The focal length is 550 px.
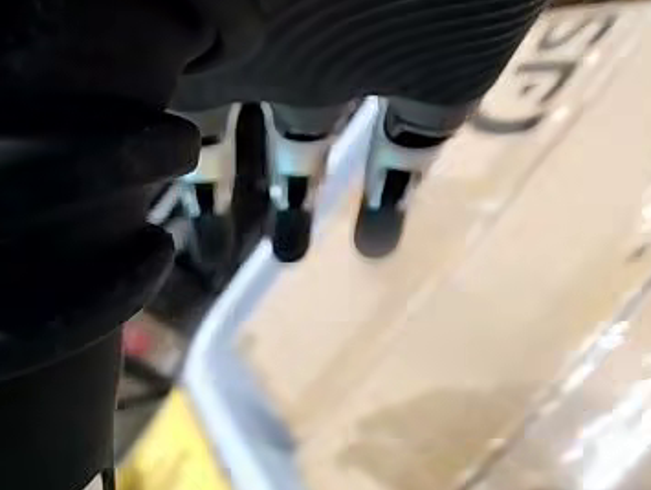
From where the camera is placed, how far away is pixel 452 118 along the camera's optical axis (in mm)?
113

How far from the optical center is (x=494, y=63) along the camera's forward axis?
96 millimetres

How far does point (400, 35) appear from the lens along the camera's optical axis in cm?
8.5

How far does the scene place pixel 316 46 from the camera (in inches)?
3.29

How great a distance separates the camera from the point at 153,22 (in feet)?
0.18

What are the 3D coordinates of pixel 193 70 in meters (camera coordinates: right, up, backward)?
(-0.016, 0.021, -0.070)

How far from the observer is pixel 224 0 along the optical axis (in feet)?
0.20

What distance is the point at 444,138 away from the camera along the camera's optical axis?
5.15 inches

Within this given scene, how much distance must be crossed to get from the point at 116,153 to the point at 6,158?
11 millimetres

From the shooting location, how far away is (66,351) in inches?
2.04

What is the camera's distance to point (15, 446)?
0.176 ft

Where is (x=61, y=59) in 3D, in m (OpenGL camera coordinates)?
(-0.024, 0.017, -0.049)

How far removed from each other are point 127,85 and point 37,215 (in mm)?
16

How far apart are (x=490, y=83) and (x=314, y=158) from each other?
0.05 metres

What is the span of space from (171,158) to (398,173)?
0.289ft

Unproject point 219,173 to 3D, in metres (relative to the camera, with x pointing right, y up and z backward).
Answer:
(-0.026, 0.017, -0.137)
